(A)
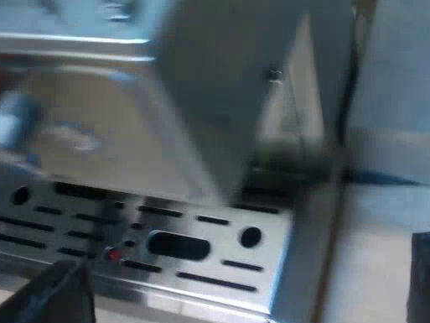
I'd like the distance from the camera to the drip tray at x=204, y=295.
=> 38.1 cm.
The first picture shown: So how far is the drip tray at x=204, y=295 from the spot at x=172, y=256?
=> ~4.2 cm
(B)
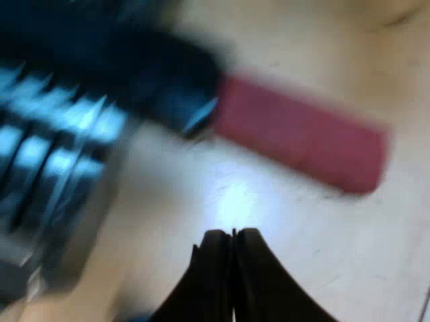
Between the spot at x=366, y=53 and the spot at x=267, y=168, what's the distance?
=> Just about 12.1 cm.
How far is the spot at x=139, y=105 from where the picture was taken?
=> The camera is 25.1 cm from the spot at x=139, y=105.
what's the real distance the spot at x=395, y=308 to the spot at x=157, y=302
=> About 17.4 cm, straight-line.
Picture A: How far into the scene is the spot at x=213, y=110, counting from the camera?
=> About 24.1 cm.
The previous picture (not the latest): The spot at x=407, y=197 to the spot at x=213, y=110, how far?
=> They're about 26.4 cm apart.
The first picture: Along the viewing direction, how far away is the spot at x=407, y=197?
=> Its depth is about 43.8 cm.
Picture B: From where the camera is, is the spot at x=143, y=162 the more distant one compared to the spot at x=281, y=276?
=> yep
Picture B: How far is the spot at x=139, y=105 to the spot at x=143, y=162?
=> Straight line: 4.8 cm.
